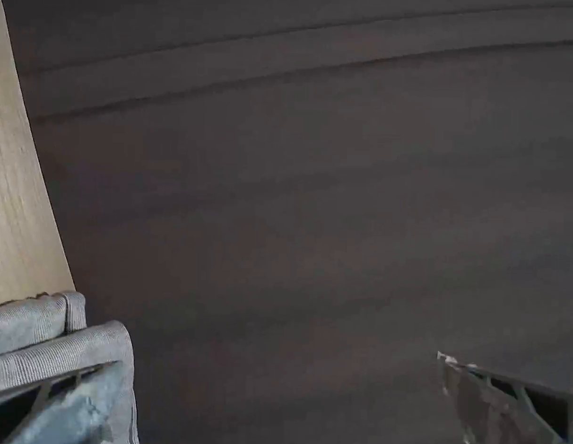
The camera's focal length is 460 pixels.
I need to know if the spot at (396, 166) is closer than 170 cm to the camera.
Yes

From the camera's viewpoint, is the spot at (44, 148) closer in than the spot at (571, 309)?
Yes

What's the z-distance of the spot at (331, 329) from the camera (cm)? Round it.
Roughly 90 cm.

nearer the camera? the spot at (224, 316) or the spot at (539, 360)
Going with the spot at (224, 316).

How far is the spot at (461, 334) from where the picture was taken (cm)? Round it.
Depth: 95 cm.

